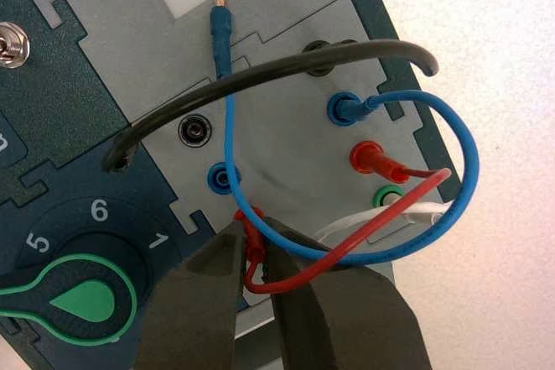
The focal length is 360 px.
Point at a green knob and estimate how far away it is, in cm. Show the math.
Pixel: (61, 299)
Edge pixels: (10, 274), (134, 316)
Apparent size = √((134 - 10)² + (316 - 274)²) = 131 px
Physical size ≈ 5.5 cm
Distance = focal length × physical size / apparent size = 360 × 5.5 / 131 = 15.1 cm
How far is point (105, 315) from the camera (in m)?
0.141
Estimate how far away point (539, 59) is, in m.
0.222
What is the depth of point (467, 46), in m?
0.220
